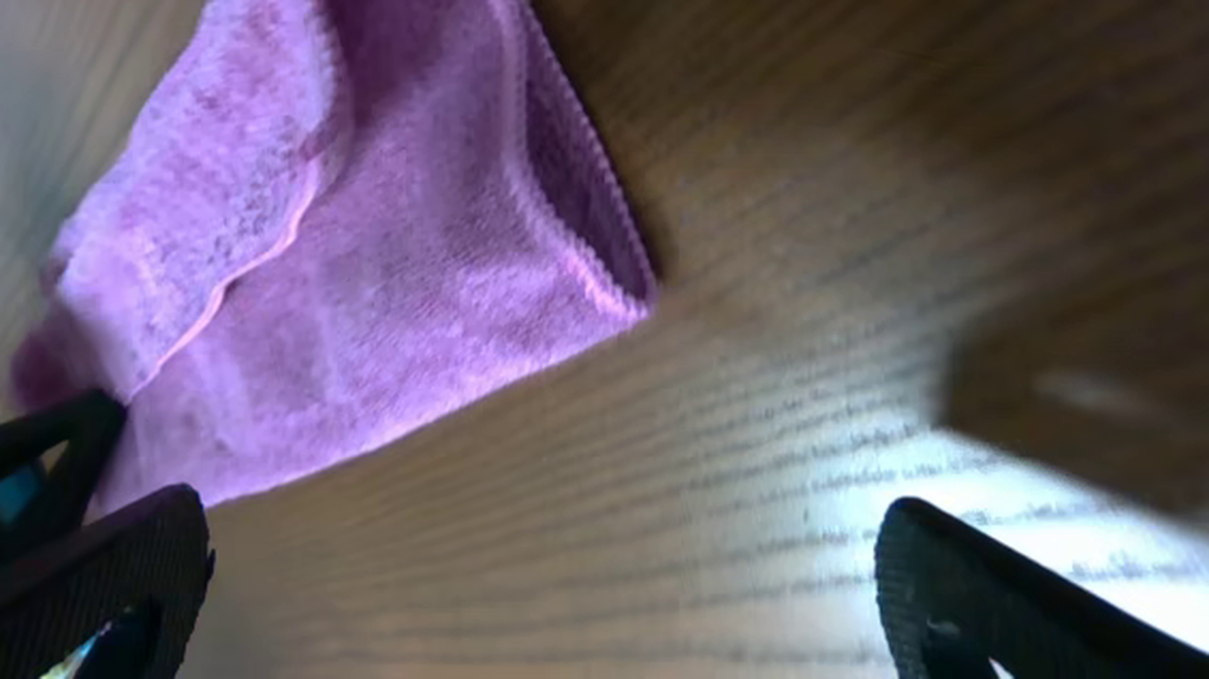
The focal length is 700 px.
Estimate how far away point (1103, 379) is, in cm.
9.4
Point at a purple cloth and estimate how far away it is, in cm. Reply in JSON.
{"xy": [351, 248], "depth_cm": 16.8}
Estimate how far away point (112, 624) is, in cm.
7.7
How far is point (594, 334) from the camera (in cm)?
13.0
